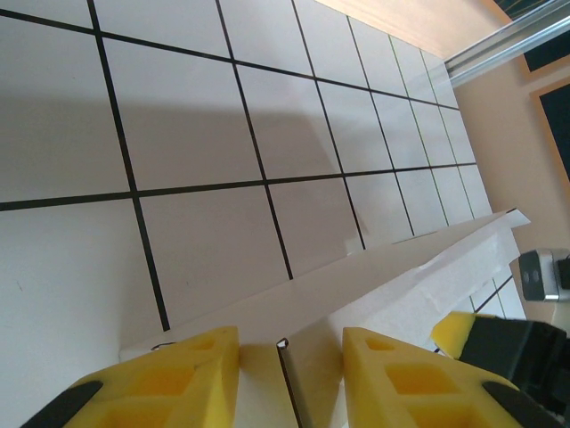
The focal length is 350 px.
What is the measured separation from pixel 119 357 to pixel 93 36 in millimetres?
181

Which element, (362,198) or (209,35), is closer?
(209,35)

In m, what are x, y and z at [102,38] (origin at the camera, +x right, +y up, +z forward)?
(-0.108, 0.106, 0.209)

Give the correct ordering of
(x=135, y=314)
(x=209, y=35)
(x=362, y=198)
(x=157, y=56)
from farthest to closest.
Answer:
(x=362, y=198), (x=209, y=35), (x=157, y=56), (x=135, y=314)

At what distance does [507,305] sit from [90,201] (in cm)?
59.3

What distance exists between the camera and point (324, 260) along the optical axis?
0.291 meters

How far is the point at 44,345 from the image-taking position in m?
0.156

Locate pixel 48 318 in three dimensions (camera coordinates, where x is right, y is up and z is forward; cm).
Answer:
(-10.7, -4.7, 15.9)

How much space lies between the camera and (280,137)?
291 mm

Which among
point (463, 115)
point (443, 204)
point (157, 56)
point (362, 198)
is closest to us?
point (157, 56)

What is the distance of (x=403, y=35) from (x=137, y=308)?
51.2cm

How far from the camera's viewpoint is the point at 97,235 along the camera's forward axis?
18.1 centimetres

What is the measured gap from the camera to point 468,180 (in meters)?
0.560

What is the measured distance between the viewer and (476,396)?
6.0 centimetres

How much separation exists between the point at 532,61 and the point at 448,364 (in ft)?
2.259

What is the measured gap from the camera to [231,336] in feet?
0.278

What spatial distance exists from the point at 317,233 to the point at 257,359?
0.208 meters

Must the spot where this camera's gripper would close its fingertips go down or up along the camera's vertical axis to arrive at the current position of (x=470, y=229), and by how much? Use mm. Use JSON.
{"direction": "up", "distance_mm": 27}

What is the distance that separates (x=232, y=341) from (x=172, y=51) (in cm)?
22.1

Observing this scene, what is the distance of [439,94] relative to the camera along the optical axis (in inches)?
22.49

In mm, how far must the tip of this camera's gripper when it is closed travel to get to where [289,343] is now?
8

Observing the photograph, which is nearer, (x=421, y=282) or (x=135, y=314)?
(x=421, y=282)

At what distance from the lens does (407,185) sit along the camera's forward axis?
16.52 inches

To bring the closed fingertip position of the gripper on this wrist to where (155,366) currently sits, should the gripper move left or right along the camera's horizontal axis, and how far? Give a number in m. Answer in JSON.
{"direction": "left", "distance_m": 0.027}

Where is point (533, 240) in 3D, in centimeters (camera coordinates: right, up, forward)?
(42.6, -4.2, 59.5)

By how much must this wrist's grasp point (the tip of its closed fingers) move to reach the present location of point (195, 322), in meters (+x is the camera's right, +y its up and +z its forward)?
(-0.051, -0.026, 0.104)

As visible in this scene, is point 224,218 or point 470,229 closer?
point 470,229
